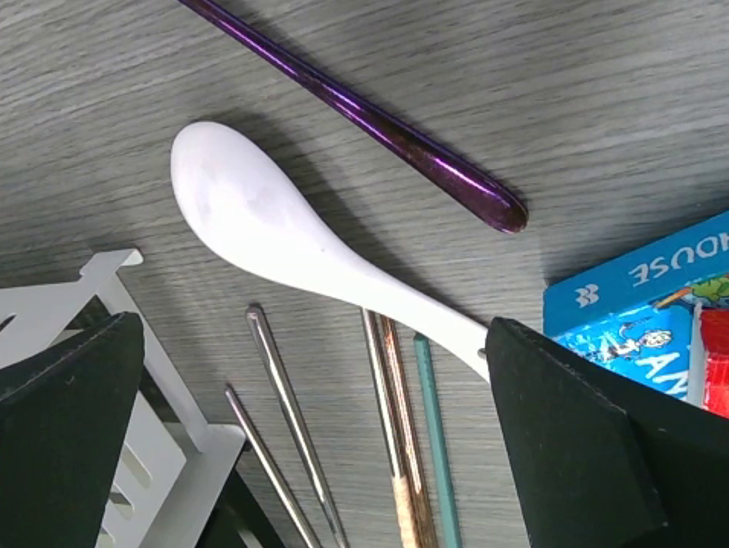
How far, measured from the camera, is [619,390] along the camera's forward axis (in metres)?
0.099

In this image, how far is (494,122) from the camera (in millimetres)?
153

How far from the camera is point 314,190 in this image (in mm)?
179

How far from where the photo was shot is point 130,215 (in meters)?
0.206

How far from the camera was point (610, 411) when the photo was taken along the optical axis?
0.090m

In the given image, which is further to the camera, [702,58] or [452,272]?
[452,272]

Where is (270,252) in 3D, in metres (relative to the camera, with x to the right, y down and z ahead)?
(-0.028, -0.006, 0.175)

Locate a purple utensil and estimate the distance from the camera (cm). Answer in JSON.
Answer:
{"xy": [290, 61], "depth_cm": 15.2}

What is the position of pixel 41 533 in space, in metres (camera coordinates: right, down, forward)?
(-0.053, 0.043, 0.095)

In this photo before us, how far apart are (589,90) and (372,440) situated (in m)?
0.162

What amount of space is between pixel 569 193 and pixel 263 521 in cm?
23.9

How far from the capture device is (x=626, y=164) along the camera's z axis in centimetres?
15.1

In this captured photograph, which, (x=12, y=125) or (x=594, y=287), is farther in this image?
(x=12, y=125)

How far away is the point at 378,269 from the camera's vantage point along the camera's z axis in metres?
0.183

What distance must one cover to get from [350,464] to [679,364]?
151mm

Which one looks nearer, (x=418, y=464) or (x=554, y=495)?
(x=554, y=495)

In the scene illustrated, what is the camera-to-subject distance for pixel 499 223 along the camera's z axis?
0.544 feet

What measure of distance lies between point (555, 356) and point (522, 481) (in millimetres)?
30

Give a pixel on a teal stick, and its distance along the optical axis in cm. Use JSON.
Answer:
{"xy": [444, 484], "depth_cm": 24.9}
